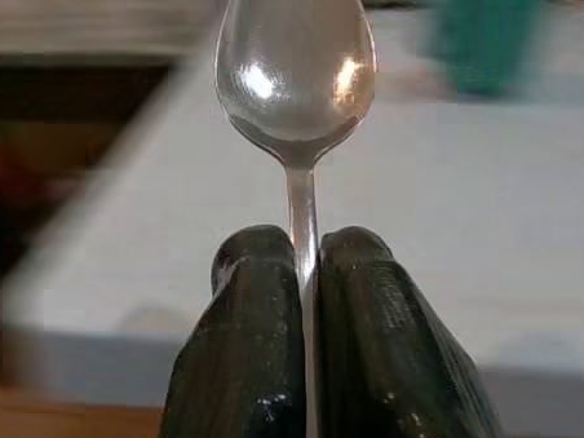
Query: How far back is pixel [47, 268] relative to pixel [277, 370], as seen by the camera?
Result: That's about 17.0 cm.
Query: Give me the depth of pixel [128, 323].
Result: Close to 20.3 cm.
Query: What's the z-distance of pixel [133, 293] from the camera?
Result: 21.8 cm from the camera.
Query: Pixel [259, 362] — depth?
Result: It's roughly 6.1 cm from the lens.
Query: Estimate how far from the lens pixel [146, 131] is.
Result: Somewhere near 37.3 cm.
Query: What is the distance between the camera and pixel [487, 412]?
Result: 6.2 cm from the camera.
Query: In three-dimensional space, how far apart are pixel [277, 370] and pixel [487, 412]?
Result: Looks like 2.5 cm.
